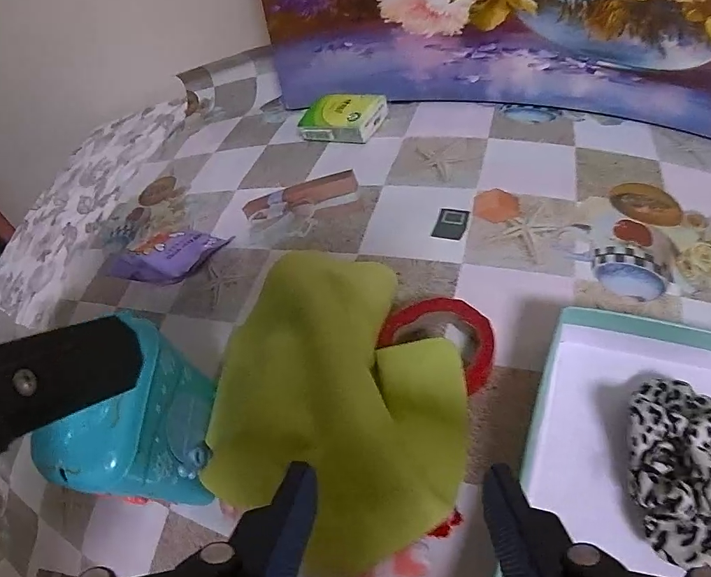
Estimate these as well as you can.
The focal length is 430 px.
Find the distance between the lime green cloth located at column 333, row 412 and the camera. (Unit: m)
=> 0.165 m
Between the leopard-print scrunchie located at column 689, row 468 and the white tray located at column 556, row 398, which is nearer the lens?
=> the leopard-print scrunchie
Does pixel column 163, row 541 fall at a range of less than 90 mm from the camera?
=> no
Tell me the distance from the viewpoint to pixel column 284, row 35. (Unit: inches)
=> 14.3 in
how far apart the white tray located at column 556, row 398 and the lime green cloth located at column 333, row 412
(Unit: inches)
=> 4.3 in
